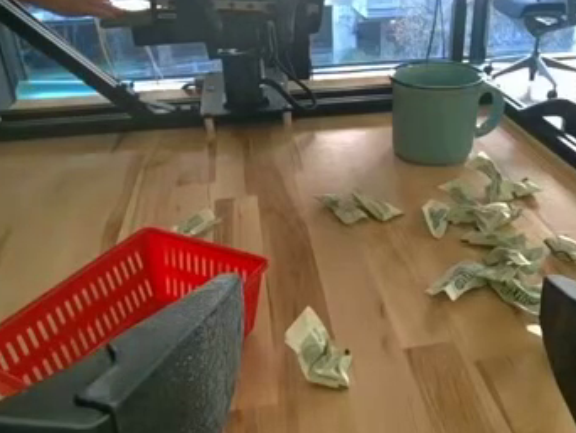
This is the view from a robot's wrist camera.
If a hand at the photo's centre retreats from the basket located at <160, 261>, does it go right or left? -> Right.
Imagine arms parked at each side of the frame. Which arm, right or left, would need to stretch more to reach the basket located at <160, 261>? -> Right.
